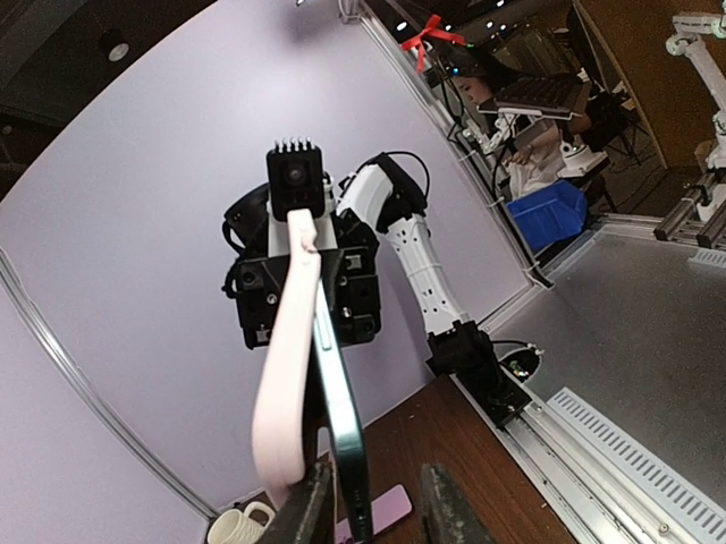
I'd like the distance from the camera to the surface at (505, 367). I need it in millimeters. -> 658
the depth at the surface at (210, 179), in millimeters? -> 704
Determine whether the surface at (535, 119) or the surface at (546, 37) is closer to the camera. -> surface at (535, 119)
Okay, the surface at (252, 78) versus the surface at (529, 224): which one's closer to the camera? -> surface at (252, 78)
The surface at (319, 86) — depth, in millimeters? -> 692
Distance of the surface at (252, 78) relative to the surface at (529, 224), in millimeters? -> 761
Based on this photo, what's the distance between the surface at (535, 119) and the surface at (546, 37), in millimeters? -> 4135
